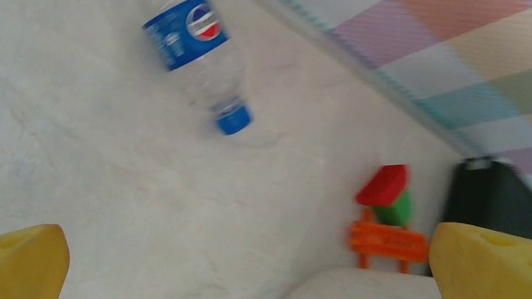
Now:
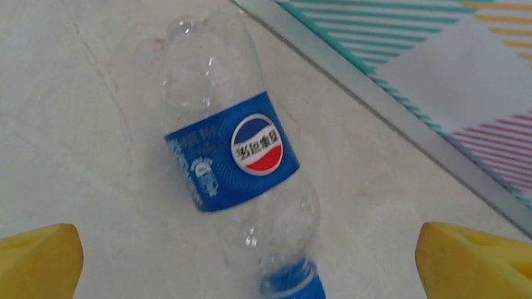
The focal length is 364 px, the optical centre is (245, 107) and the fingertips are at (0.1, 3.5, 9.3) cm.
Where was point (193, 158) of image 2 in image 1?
[167, 33]
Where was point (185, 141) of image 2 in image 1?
[159, 24]
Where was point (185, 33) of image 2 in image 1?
out of view
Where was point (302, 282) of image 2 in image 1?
[236, 108]
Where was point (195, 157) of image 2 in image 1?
[167, 32]
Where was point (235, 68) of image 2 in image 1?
out of view
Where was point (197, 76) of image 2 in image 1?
out of view
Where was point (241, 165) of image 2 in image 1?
[193, 35]
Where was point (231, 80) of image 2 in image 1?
out of view
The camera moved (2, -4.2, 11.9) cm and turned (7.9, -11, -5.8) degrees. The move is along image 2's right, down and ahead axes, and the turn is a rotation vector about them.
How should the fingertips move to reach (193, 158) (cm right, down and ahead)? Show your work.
In image 1: (167, 33)
Lens distortion: small
With the camera's turn undone = (167, 33) rotated by (-7.9, 11, 5.8) degrees = (244, 81)
Shift in y = 81 - 158 = -77 px
Pixels from centre = 81 - 107 = -26 px
Depth = (focal length * move down - pixels from centre * move ahead) / shift = (364 * (-4.2) - (-26) * 11.9) / (-77) = (-1528.8 - (-309.4)) / (-77) = -1219.4 / (-77) = 15.8 cm
Right of the camera = (x - centre x) * depth / focal length = (193 - 245) * 15.8 / 364 = -2.3 cm
Down from the camera = (y - centre y) * depth / focal length = (158 - 107) * 15.8 / 364 = 2.2 cm
From the fingertips = (right, down, depth) - fingertips = (-2.3, 2.2, 15.8) - (0.1, 3.5, 9.3) = (-2.4, -1.3, 6.5) cm
Would closing now pinch that exact spot? no
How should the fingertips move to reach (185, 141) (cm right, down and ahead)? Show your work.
In image 1: (159, 24)
Lens distortion: small
With the camera's turn undone = (159, 24) rotated by (-7.9, 11, 5.8) degrees = (237, 73)
Shift in y = 73 - 141 = -68 px
Pixels from centre = 73 - 107 = -34 px
Depth = (focal length * move down - pixels from centre * move ahead) / shift = (364 * (-4.2) - (-34) * 11.9) / (-68) = (-1528.8 - (-404.6)) / (-68) = -1124.2 / (-68) = 16.5 cm
Right of the camera = (x - centre x) * depth / focal length = (185 - 245) * 16.5 / 364 = -2.7 cm
Down from the camera = (y - centre y) * depth / focal length = (141 - 107) * 16.5 / 364 = 1.5 cm
From the fingertips = (right, down, depth) - fingertips = (-2.7, 1.5, 16.5) - (0.1, 3.5, 9.3) = (-2.8, -2.0, 7.2) cm
Would closing now pinch that exact spot? no
